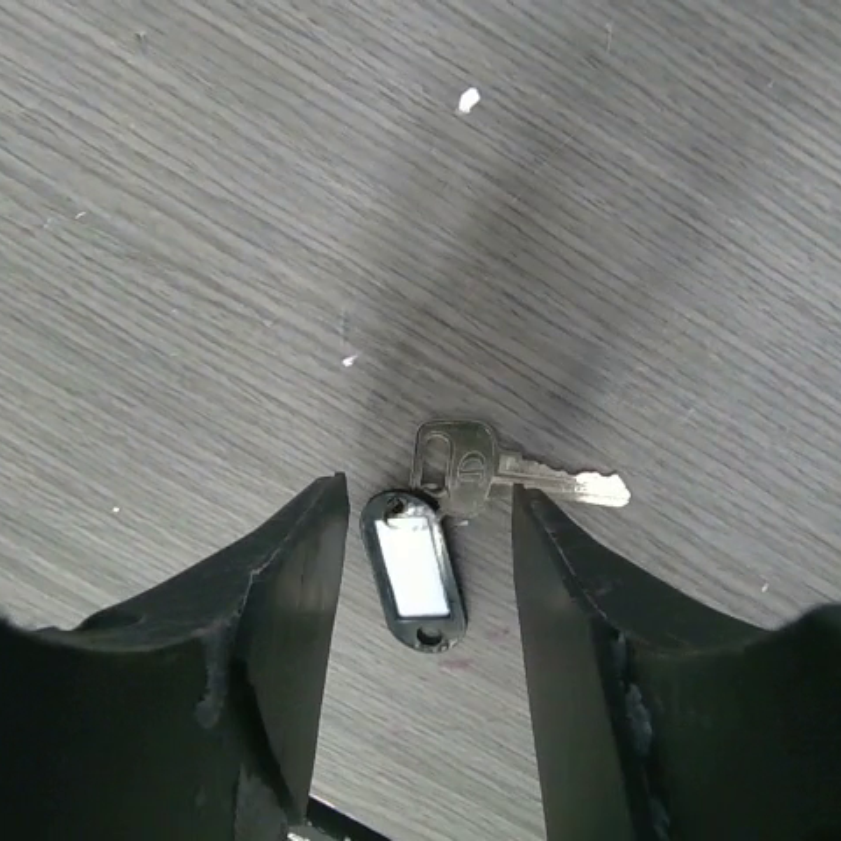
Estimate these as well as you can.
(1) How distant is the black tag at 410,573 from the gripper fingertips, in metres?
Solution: 0.033 m.
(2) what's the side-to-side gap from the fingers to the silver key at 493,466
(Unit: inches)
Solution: Right 0.6 in.
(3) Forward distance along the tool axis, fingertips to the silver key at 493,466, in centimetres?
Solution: 1.6 cm.
